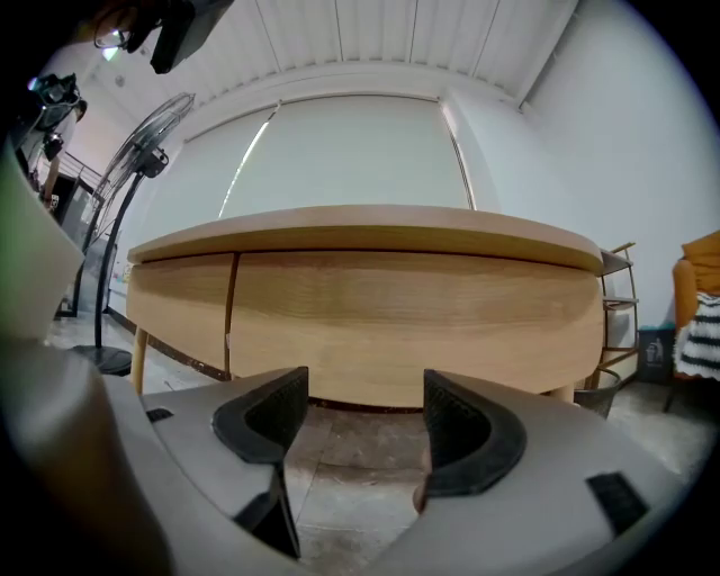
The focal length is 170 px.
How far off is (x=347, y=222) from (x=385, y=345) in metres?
0.085

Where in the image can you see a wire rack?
(619, 303)

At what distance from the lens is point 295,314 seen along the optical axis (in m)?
0.120

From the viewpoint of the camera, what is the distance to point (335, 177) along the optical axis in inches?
38.55

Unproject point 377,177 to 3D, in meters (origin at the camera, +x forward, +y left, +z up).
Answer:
(0.974, -0.088, 0.706)

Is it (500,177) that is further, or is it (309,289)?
(500,177)

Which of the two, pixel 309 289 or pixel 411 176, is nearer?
pixel 309 289

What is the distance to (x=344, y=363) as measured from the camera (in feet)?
0.367

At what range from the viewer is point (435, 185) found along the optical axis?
3.166 ft

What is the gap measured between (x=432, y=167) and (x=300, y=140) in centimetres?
105.4

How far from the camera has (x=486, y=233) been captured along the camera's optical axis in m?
0.092

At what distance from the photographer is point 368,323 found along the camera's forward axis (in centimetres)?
11.4

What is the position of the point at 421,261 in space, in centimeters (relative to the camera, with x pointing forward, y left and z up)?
(11.6, -4.1, 1.8)

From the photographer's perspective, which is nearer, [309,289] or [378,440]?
[309,289]

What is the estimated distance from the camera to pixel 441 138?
105.4 centimetres

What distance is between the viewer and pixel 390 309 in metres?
0.114

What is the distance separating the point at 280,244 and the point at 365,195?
3.224 feet
